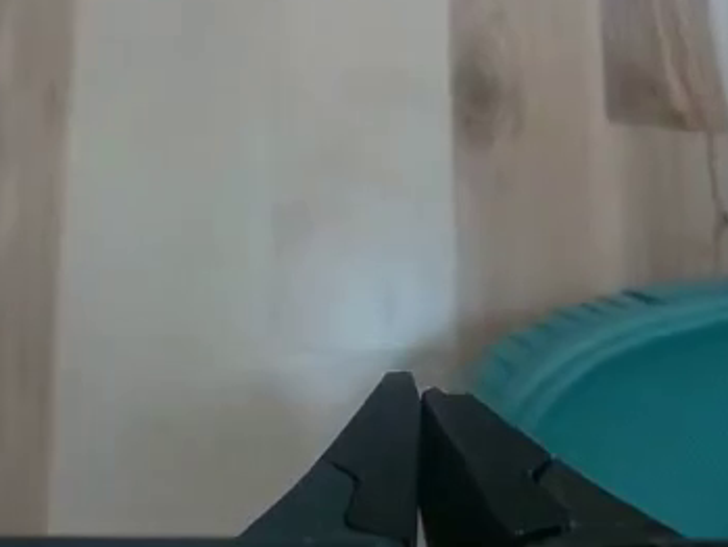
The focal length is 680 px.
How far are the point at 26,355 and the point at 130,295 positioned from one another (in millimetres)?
23

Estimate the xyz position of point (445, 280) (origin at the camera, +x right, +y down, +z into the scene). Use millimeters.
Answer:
(19, 2, 160)

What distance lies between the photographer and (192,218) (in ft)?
0.48

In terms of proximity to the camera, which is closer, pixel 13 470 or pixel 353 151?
pixel 13 470

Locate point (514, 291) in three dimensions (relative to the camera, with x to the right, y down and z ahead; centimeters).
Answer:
(3.6, 0.4, 16.5)

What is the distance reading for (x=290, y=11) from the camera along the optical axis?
6.29 inches

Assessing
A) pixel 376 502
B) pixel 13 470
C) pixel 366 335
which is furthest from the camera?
pixel 366 335

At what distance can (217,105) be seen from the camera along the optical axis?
152 mm

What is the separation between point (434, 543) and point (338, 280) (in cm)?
7.5

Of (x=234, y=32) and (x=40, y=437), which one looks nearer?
(x=40, y=437)

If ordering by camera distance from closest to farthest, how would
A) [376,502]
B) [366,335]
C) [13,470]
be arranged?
[376,502] → [13,470] → [366,335]

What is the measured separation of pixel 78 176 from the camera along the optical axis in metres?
0.14

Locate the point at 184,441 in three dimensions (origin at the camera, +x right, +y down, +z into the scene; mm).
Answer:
(-37, 35, 140)

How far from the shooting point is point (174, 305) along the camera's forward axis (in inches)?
5.64

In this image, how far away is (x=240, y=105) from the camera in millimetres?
153

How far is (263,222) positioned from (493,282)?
0.186ft

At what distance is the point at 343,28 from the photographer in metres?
0.16

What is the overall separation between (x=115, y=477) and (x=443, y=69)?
120 mm

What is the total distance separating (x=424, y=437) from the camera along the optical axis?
8.6cm

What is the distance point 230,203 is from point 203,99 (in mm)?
24

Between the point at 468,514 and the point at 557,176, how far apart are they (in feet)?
0.39

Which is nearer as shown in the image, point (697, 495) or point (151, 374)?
point (151, 374)

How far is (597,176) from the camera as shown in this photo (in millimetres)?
176
